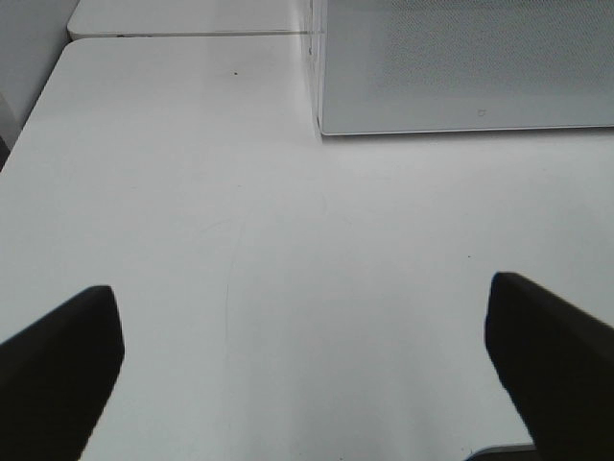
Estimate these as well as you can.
The z-distance from the camera to the surface at (72, 219) is 47.9 centimeters.
The camera sees the surface at (278, 191) at a depth of 50.7 centimeters.
The surface at (278, 120) and the surface at (274, 338) are 28.8 centimeters apart.
The straight-line distance between the surface at (278, 191) and the surface at (157, 339) is 19.3 centimeters.
